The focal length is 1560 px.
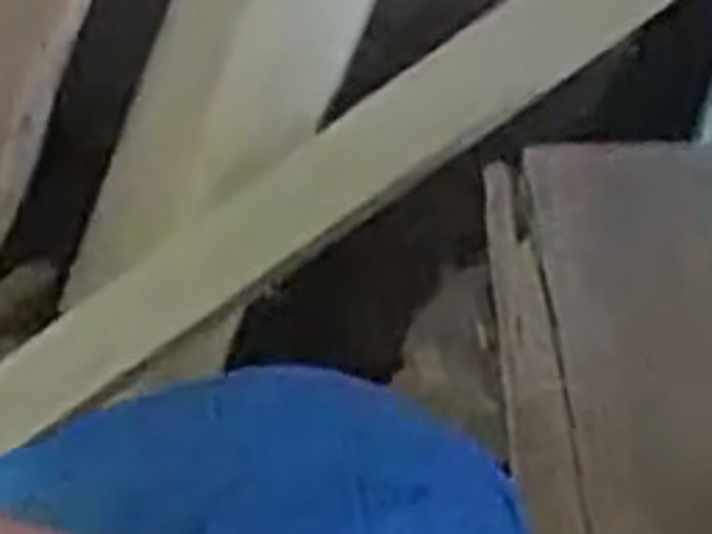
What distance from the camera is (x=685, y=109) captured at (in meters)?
0.789

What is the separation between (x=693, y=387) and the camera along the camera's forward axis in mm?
568

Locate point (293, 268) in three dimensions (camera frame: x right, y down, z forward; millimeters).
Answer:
(-31, 1, 802)

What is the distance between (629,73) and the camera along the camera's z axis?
0.775 metres

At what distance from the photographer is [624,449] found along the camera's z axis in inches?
22.04

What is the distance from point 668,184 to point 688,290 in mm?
66

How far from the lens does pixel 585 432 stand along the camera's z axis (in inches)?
22.29

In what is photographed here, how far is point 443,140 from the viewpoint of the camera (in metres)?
0.774

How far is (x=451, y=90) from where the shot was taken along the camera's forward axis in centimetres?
79.0

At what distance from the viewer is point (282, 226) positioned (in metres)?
0.793

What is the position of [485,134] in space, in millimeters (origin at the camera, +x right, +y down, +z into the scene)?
(64, -65, 771)

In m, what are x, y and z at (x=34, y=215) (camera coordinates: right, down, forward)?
(-0.202, -0.033, 1.003)

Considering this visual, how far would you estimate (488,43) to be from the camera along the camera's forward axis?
31.35 inches
